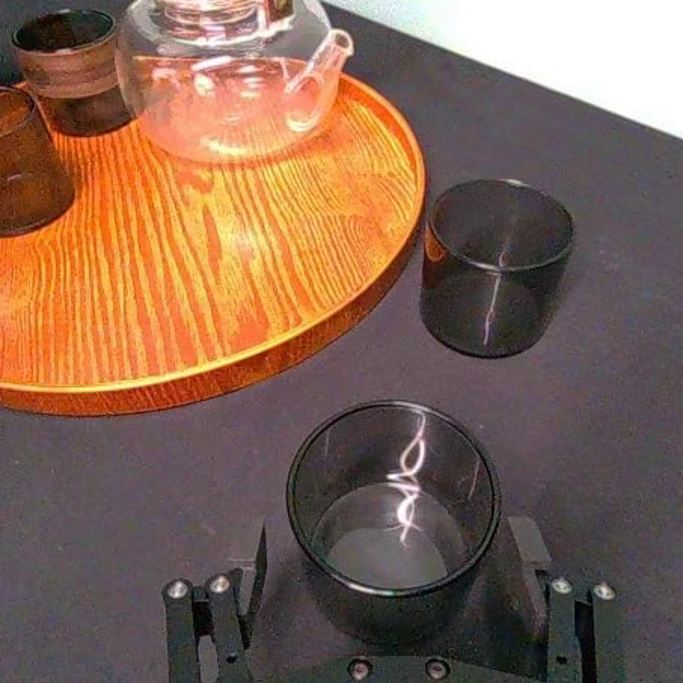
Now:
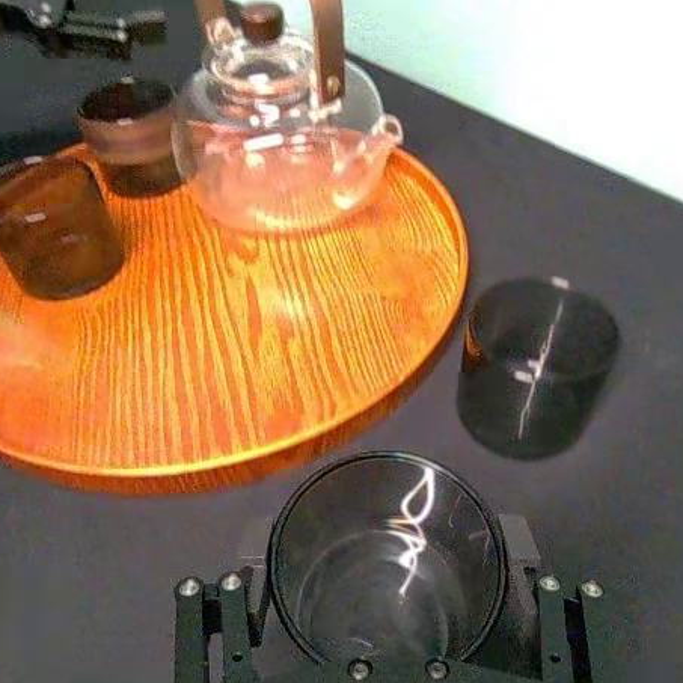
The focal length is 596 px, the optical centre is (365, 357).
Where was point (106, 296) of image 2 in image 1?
[58, 230]
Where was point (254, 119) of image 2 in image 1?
[200, 40]
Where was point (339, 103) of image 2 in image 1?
[288, 19]
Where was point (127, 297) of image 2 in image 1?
[80, 231]
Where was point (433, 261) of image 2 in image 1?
[390, 182]
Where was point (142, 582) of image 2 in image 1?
[116, 492]
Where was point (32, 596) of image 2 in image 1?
[3, 513]
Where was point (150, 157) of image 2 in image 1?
[94, 89]
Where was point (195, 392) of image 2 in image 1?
[157, 315]
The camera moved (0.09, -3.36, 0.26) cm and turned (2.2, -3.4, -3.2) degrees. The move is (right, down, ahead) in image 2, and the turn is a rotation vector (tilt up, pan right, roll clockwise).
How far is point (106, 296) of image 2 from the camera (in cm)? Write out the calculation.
Match in image 1: (58, 230)
Lens distortion: small
With the camera's turn undone = (58, 230) rotated by (-2.2, 3.4, 3.2) degrees = (110, 242)
Shift in y = 242 − 296 = -54 px
Pixels from centre = 242 − 357 = -115 px
Depth = (focal length × move down − pixels from centre × move ahead) / shift = (596 × (-3.36) − (-115) × 0.26) / (-54) = (-2002.56 − (-29.9)) / (-54) = -1972.66 / (-54) = 36.5 cm
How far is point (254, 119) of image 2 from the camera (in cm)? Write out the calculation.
Match in image 1: (200, 40)
Lens distortion: small
With the camera's turn undone = (200, 40) rotated by (-2.2, 3.4, 3.2) degrees = (257, 65)
Shift in y = 65 − 119 = -54 px
Pixels from centre = 65 − 357 = -292 px
Depth = (focal length × move down − pixels from centre × move ahead) / shift = (596 × (-3.36) − (-292) × 0.26) / (-54) = (-2002.56 − (-75.92)) / (-54) = -1926.64 / (-54) = 35.7 cm
